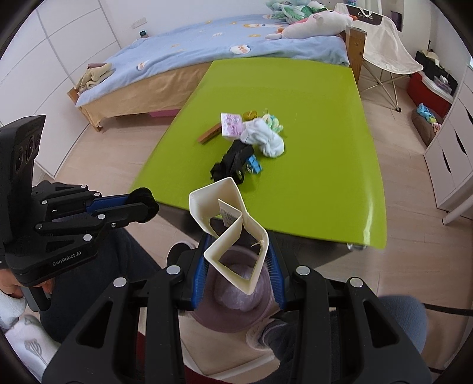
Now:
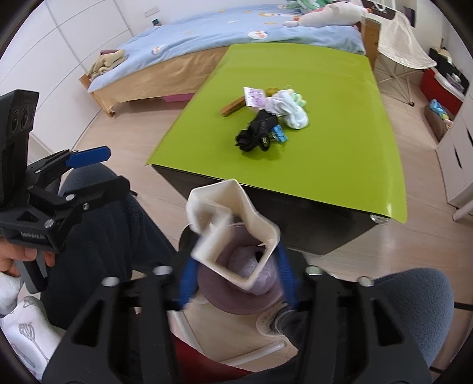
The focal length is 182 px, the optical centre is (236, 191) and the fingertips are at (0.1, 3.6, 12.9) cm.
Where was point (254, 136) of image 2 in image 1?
[227, 170]
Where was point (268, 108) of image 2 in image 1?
[243, 138]
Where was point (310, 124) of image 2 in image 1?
[287, 150]
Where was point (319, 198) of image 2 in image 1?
[294, 230]
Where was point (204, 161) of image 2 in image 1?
[181, 192]
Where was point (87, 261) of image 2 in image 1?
[80, 288]
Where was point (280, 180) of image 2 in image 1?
[254, 213]
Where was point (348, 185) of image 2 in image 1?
[325, 215]
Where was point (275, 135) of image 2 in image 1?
[250, 167]
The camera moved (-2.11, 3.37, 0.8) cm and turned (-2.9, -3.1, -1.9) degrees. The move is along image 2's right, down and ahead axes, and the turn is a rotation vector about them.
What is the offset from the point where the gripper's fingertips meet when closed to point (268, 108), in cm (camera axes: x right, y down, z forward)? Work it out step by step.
In image 1: (243, 138)
Lens distortion: too large to triangulate
Depth ~ 25.4 cm
Right of the camera ~ 4.9 cm
Down from the camera ~ -12.6 cm
From the fingertips = (right, down, depth) - fingertips = (4.9, -12.6, 25.4) - (0.1, 3.6, 12.9) = (4.8, -16.2, 12.5) cm
Between the fingers? no
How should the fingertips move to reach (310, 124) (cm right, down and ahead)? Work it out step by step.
In image 1: (287, 150)
Lens distortion: too large to triangulate
Depth ~ 27.5 cm
Right of the camera ~ 12.5 cm
Down from the camera ~ -11.4 cm
From the fingertips = (right, down, depth) - fingertips = (12.5, -11.4, 27.5) - (0.1, 3.6, 12.9) = (12.4, -15.0, 14.6) cm
Between the fingers? no
